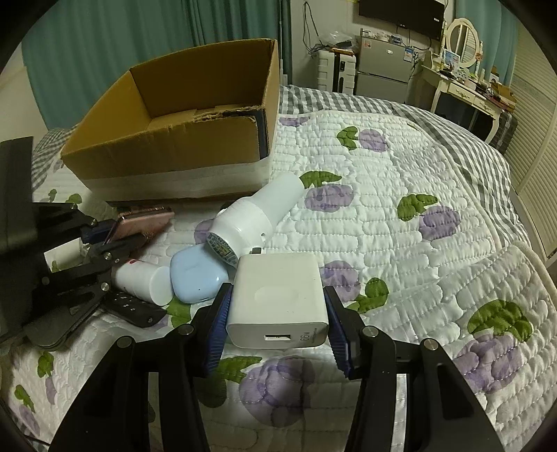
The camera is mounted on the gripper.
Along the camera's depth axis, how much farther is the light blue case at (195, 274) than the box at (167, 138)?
Approx. 3.9 cm

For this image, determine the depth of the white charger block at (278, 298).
Approx. 9.4 cm

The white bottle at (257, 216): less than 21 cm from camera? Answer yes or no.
Yes

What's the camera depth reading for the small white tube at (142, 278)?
Approx. 14.5 cm

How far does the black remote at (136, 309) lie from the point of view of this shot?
Approx. 13.5 cm

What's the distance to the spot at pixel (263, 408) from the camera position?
Approx. 9.2 cm

